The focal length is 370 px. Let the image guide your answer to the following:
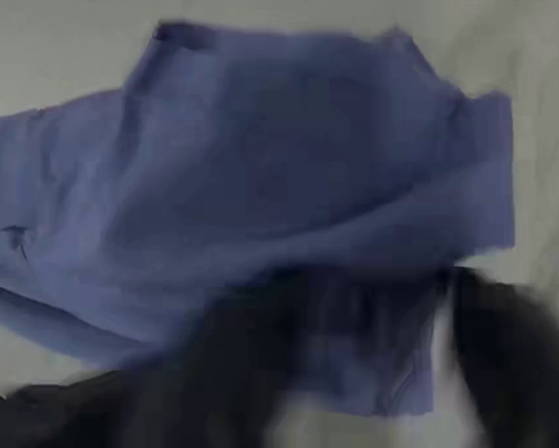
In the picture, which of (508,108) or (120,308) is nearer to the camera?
(508,108)

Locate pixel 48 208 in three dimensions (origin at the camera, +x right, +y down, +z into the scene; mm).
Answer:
(-181, 0, 261)

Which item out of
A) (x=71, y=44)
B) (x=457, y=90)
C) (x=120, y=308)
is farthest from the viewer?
(x=71, y=44)

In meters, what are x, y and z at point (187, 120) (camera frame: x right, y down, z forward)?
(-0.058, -0.060, 0.221)

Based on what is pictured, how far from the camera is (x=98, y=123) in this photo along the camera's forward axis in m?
0.247

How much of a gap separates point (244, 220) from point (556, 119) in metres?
0.167

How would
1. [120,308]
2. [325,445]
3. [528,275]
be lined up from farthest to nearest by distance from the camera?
[120,308], [325,445], [528,275]

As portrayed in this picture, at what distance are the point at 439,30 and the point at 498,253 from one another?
11.5 centimetres

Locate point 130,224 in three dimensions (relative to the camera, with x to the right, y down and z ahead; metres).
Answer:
(-0.092, 0.004, 0.222)

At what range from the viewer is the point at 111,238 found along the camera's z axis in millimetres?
223

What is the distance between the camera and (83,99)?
0.771ft

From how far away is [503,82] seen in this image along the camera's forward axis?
0.464 feet

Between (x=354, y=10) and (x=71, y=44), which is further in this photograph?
(x=71, y=44)

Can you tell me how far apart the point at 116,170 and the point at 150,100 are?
0.052 metres

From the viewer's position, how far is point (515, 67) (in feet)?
0.458

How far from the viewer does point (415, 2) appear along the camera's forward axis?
16.1 cm

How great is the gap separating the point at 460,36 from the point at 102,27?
0.827 ft

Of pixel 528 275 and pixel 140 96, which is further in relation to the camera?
pixel 140 96

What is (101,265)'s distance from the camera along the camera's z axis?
226 millimetres

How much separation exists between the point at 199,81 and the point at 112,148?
0.077 meters

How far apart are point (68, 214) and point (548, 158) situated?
0.982ft

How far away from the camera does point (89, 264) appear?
22.7cm

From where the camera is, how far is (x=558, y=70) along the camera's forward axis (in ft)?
0.431
